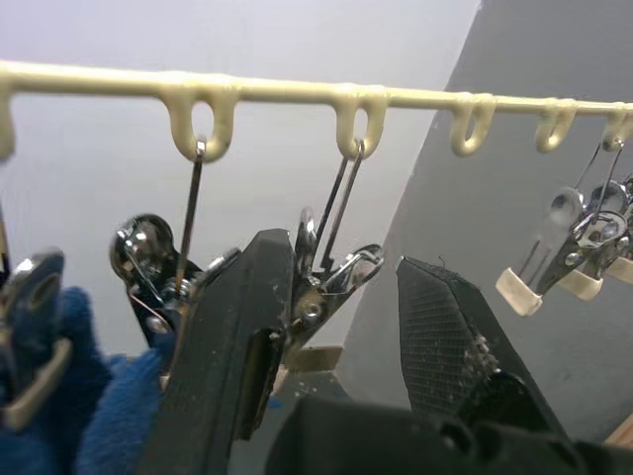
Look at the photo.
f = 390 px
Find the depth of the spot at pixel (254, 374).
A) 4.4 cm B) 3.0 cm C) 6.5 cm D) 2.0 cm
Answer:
C)
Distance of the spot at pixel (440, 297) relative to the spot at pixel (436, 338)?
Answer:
0.9 cm.
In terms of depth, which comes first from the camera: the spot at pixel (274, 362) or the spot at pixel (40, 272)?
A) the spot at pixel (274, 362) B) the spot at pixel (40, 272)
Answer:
A)
